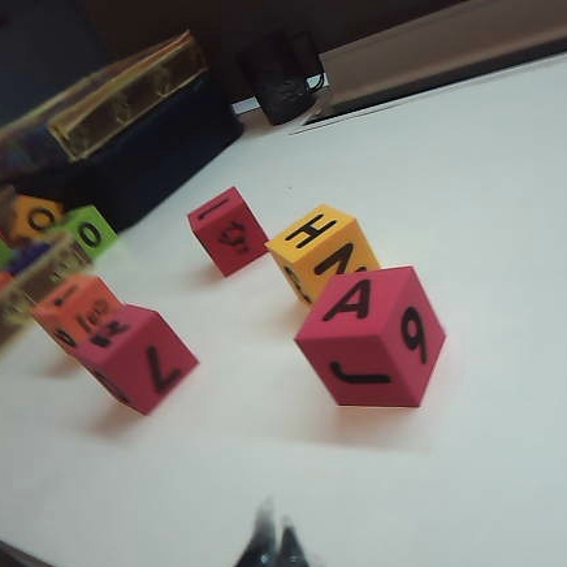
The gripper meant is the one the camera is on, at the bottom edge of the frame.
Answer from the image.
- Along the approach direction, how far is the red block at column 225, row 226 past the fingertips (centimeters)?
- Approximately 39.4 cm.
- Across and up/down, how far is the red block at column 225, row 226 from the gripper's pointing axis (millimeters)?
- Left 89 mm, down 117 mm.
